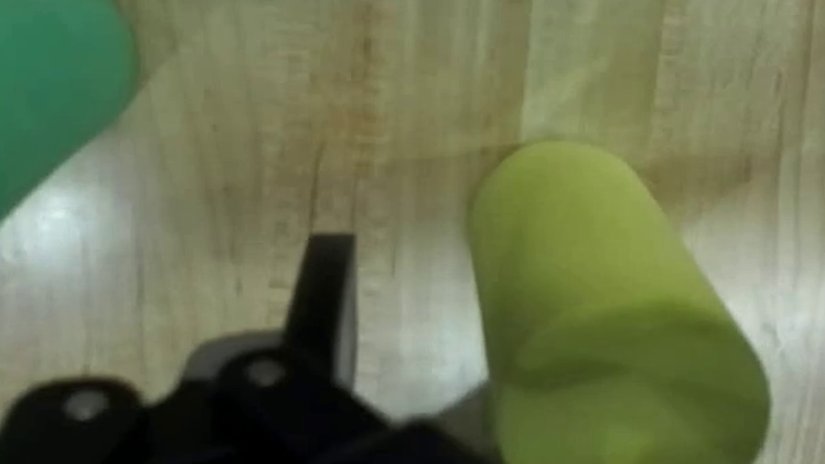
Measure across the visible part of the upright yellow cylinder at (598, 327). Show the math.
Real size ≈ 3.5 cm
Endpoints: (484, 341), (730, 313)
Apparent size = √((730 − 484)² + (341 − 313)²) = 248 px
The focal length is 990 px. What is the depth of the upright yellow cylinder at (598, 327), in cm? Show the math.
Depth = focal length × real size ÷ apparent size = 990 × 3.5 ÷ 248 = 14.0 cm
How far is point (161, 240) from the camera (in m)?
0.213
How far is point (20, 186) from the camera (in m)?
0.143
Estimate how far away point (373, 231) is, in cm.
21.2
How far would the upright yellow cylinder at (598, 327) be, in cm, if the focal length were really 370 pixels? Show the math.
Depth = focal length × real size ÷ apparent size = 370 × 3.5 ÷ 248 = 5.2 cm
